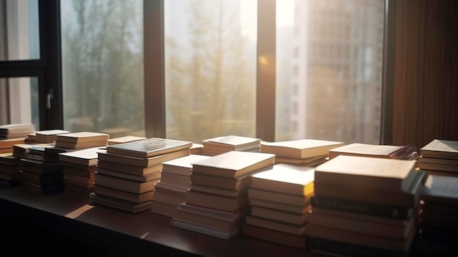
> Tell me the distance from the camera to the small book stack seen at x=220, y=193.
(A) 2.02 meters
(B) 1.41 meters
(B) 1.41 meters
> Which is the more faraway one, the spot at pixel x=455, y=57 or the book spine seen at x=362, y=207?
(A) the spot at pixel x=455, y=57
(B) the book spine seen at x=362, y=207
(A) the spot at pixel x=455, y=57
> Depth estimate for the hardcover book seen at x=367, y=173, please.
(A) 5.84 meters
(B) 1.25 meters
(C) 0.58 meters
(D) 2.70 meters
(B) 1.25 meters
